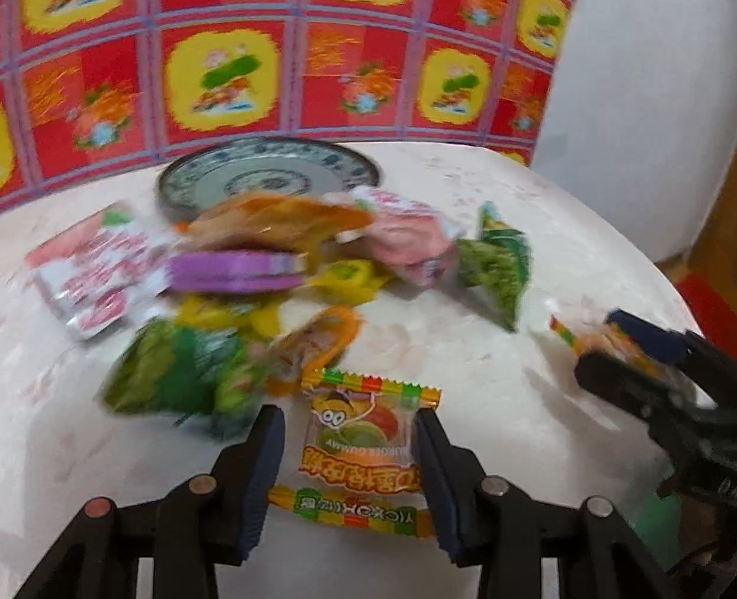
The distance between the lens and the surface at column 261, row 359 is 12 cm.
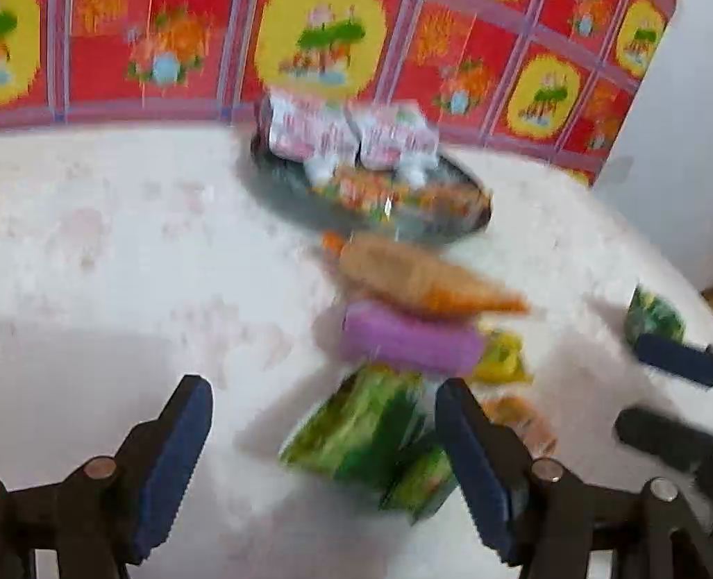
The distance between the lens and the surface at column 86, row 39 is 23 cm.
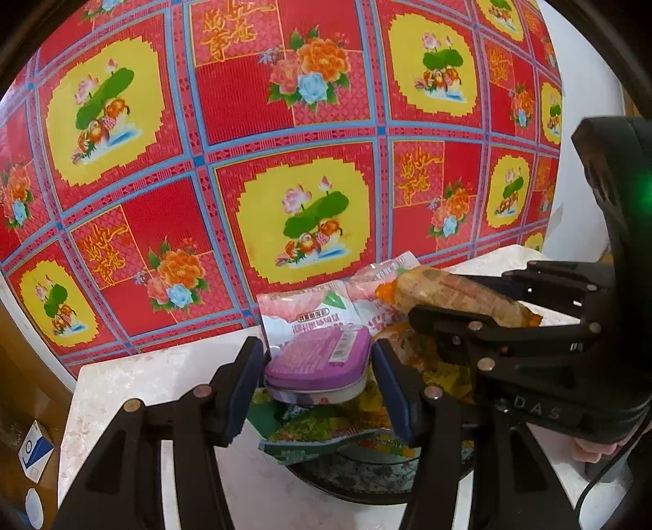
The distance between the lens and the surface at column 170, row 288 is 20 cm.
